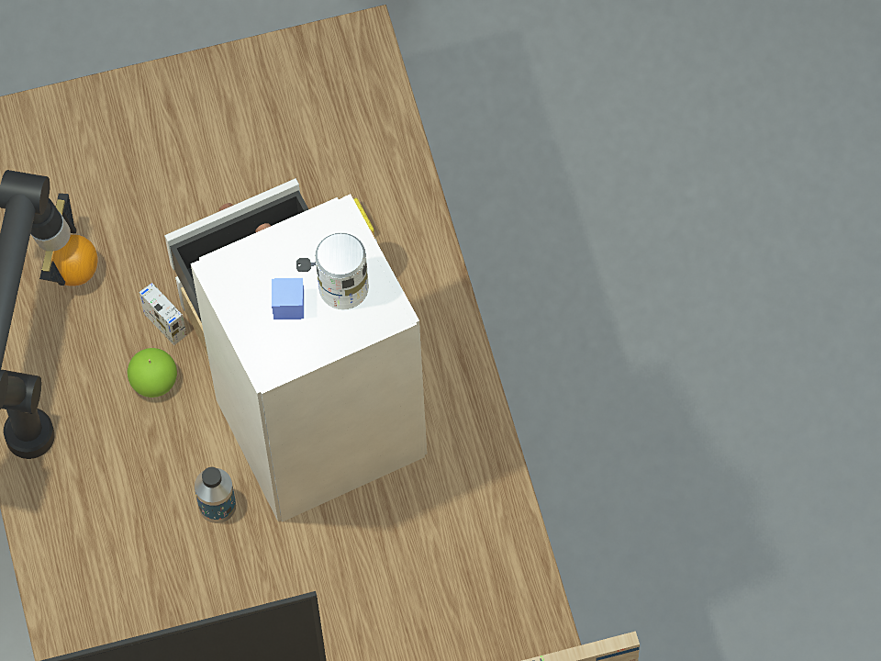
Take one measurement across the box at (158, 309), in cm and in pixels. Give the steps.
Real size ≈ 10.1 cm
Endpoints: (141, 291), (184, 336)
Apparent size = √((184 − 141)² + (336 − 291)²) = 62 px
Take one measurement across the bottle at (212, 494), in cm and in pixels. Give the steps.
Real size ≈ 5.8 cm
Endpoints: (196, 498), (233, 491)
Apparent size = √((233 − 196)² + (498 − 491)²) = 38 px
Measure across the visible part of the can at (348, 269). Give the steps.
Real size ≈ 7.2 cm
Endpoints: (317, 273), (366, 268)
Apparent size = √((366 − 317)² + (273 − 268)²) = 49 px
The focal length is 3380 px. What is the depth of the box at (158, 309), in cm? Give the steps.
Depth = focal length × real size / apparent size = 3380 × 10.1 / 62 = 550.6 cm
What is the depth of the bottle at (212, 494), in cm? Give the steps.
Depth = focal length × real size / apparent size = 3380 × 5.8 / 38 = 515.9 cm
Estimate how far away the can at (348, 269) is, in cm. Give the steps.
Depth = focal length × real size / apparent size = 3380 × 7.2 / 49 = 496.7 cm
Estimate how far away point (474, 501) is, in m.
5.343
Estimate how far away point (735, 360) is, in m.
6.182
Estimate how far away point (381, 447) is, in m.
5.267
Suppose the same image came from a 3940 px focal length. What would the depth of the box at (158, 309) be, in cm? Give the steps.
Depth = focal length × real size / apparent size = 3940 × 10.1 / 62 = 641.8 cm
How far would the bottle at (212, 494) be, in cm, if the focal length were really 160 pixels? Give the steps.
Depth = focal length × real size / apparent size = 160 × 5.8 / 38 = 24.4 cm
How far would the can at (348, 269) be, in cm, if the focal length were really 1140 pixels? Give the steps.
Depth = focal length × real size / apparent size = 1140 × 7.2 / 49 = 167.5 cm
